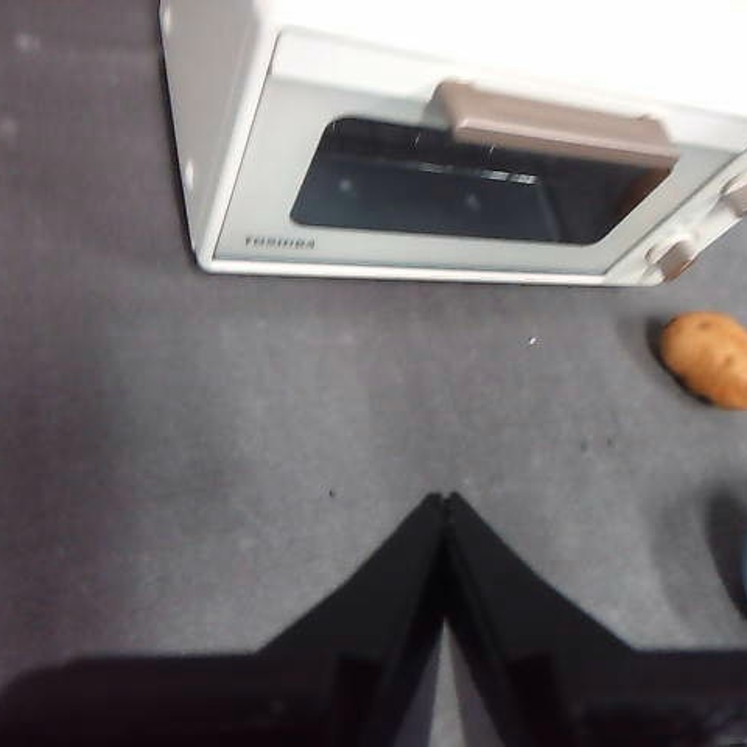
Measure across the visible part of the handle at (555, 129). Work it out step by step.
Actual span ≈ 2.6 cm
Opposite edges: (550, 155), (560, 104)
Apparent span = sqrt((560 - 550)^2 + (155 - 104)^2) = 52 px
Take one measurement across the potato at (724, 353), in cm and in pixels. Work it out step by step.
Actual span ≈ 6.6 cm
Opposite edges: (690, 391), (746, 329)
Apparent span = sqrt((746 - 690)^2 + (391 - 329)^2) = 84 px
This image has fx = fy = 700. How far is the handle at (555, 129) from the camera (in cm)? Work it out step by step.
Depth = focal length * actual span / apparent span = 700 * 2.6 / 52 = 35.0 cm
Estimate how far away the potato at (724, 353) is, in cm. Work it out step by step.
Depth = focal length * actual span / apparent span = 700 * 6.6 / 84 = 55.0 cm
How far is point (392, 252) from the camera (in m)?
0.45
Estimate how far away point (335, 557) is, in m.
0.39
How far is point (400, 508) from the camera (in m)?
0.42
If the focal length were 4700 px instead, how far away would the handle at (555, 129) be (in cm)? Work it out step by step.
Depth = focal length * actual span / apparent span = 4700 * 2.6 / 52 = 235.0 cm
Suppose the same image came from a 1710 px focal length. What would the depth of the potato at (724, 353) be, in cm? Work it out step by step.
Depth = focal length * actual span / apparent span = 1710 * 6.6 / 84 = 134.4 cm
